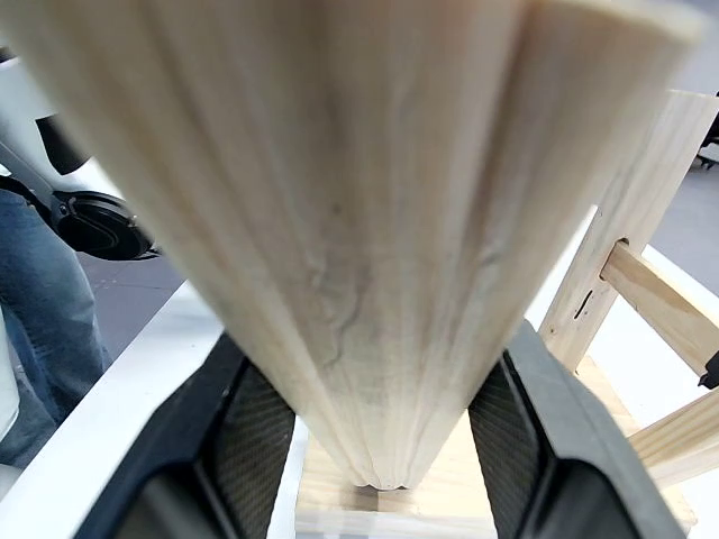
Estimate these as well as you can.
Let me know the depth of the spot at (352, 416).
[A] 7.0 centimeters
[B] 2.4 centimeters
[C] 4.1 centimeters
[A] 7.0 centimeters
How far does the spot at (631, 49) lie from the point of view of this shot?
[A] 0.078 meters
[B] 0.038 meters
[B] 0.038 meters
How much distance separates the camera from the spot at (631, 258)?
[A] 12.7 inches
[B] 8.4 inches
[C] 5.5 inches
[B] 8.4 inches
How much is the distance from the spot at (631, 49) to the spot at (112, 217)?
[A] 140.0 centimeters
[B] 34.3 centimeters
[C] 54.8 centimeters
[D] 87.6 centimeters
[B] 34.3 centimeters
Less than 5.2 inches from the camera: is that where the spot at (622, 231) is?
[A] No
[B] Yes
[A] No
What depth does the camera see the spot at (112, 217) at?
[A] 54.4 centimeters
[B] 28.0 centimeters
[B] 28.0 centimeters
